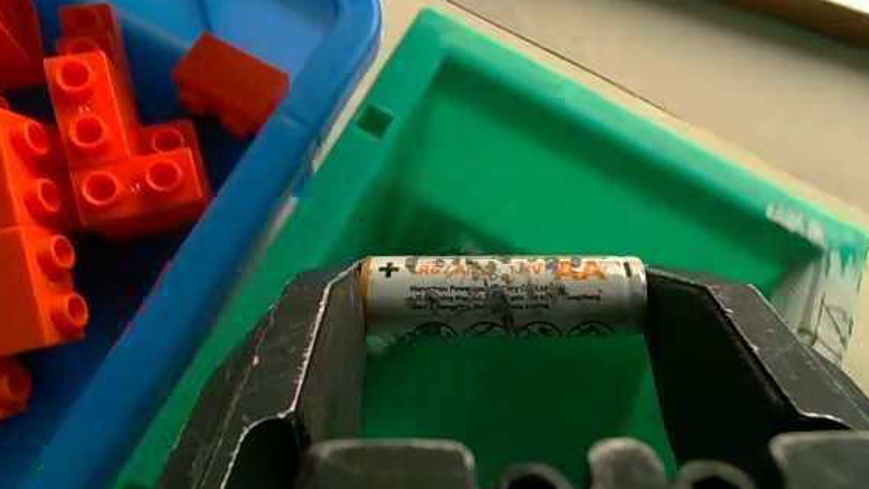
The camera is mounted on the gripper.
Which is farther from the spot the photo was taken from, the orange brick at <25, 306> or the battery?
Answer:
The orange brick
dist the battery at <419, 295> to the orange brick at <25, 306>?
Answer:
Approx. 10.6 cm
What's the overall length of the battery?
Answer:
Approx. 4.5 cm
how wide the battery is?
Answer:
Approx. 1.3 cm
